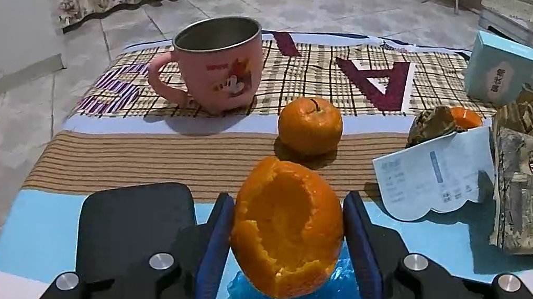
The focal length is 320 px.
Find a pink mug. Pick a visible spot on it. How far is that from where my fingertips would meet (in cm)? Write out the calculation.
Where the fingertips would meet: at (286, 206), depth ~ 13.1 cm
Pink mug: at (216, 68), depth ~ 25.1 cm
Forward = object depth - fingertip depth = 25.1 - 13.1 = 12.0 cm
Right of the fingertips ~ -5.6 cm
Down from the fingertips ~ -7.7 cm
Distance = sqrt(forward**2 + right**2 + down**2) = sqrt(12.0**2 + (-5.6)**2 + (-7.7)**2) = 15.3 cm
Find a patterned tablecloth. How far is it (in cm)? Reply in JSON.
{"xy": [42, 244], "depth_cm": 16.5}
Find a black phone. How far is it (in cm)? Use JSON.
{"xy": [135, 244], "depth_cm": 16.5}
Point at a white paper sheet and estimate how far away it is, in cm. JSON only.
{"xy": [439, 176], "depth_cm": 20.8}
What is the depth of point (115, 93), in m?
0.312
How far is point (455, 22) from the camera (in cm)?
195.2
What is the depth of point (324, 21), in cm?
175.7
